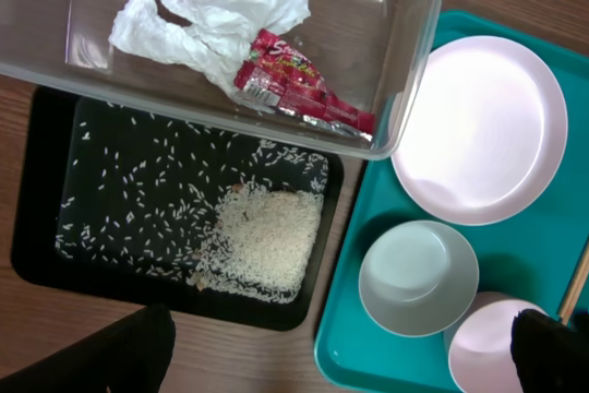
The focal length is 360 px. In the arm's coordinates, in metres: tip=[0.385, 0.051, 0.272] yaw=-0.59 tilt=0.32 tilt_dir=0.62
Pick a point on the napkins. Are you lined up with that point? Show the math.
Napkins: at (202, 26)
Spot straight below the gripper: (312, 189)
Offset right in the image ≈ -0.093 m
Offset up in the image ≈ 0.144 m
Image right, in the arm's axes = (cos(yaw), sin(yaw)) = (cos(-0.59), sin(-0.59)) = (0.831, -0.556)
Image up, in the arm's axes = (-sin(yaw), cos(yaw)) = (0.556, 0.831)
Move = offset right × image right + offset up × image up = -0.093 × (0.831, -0.556) + 0.144 × (0.556, 0.831) = (0.003, 0.171) m
Goal = tip + move = (0.385, 0.051) + (0.003, 0.171) = (0.388, 0.222) m
Length of the move = √(0.003² + 0.171²) = 0.171 m
Lined up (within 0.02 m)? 0.171 ≥ 0.02, so no
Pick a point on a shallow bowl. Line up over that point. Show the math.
Shallow bowl: at (487, 344)
Spot straight below the gripper: (312, 189)
Offset right in the image ≈ 0.195 m
Offset up in the image ≈ -0.174 m
Image right, in the arm's axes = (cos(yaw), sin(yaw)) = (cos(-0.59), sin(-0.59)) = (0.831, -0.556)
Image up, in the arm's axes = (-sin(yaw), cos(yaw)) = (0.556, 0.831)
Move = offset right × image right + offset up × image up = 0.195 × (0.831, -0.556) + (-0.174) × (0.556, 0.831) = (0.065, -0.253) m
Goal = tip + move = (0.385, 0.051) + (0.065, -0.253) = (0.450, -0.202) m
Length of the move = √(0.065² + (-0.253)²) = 0.261 m
Lined up before the move (within 0.02 m)? 0.261 ≥ 0.02, so no
